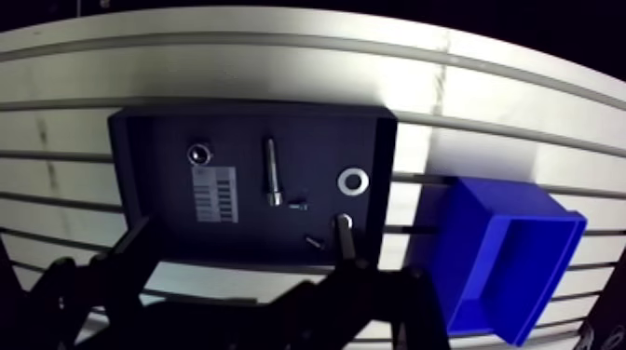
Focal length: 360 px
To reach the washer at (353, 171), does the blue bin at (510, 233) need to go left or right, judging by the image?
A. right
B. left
B
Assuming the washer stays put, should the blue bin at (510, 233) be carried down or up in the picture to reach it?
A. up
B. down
A
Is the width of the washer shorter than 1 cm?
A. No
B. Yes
A
